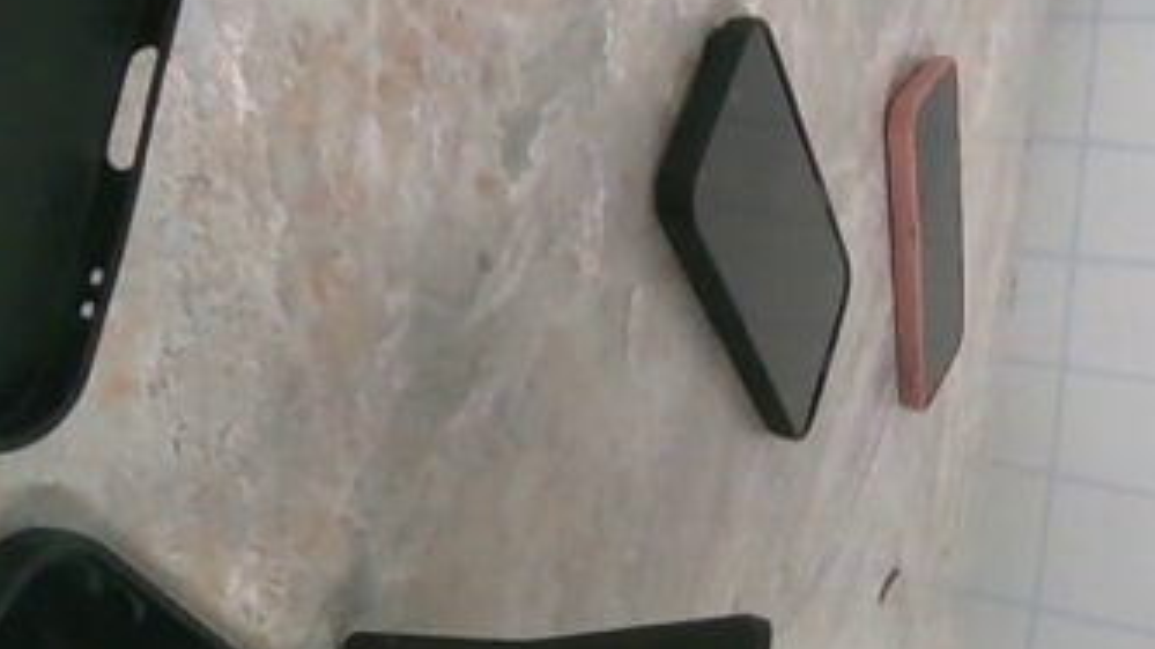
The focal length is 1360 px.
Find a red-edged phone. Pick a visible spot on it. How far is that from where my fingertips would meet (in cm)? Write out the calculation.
Where the fingertips would meet: pixel (563, 641), depth ≈ 9.6 cm
Red-edged phone: pixel (924, 230), depth ≈ 57.8 cm
Ahead = object depth − fingertip depth = 57.8 − 9.6 = 48.2 cm
Right of the fingertips ≈ 16.0 cm
Down from the fingertips ≈ -0.9 cm
Total distance = √(ahead² + right² + down²) = √(48.2² + 16.0² + (-0.9)²) = 50.8 cm
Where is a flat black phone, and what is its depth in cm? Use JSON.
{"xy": [761, 220], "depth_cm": 41.3}
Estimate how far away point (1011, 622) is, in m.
0.818
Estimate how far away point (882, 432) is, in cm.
58.7
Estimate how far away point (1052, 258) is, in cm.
86.7
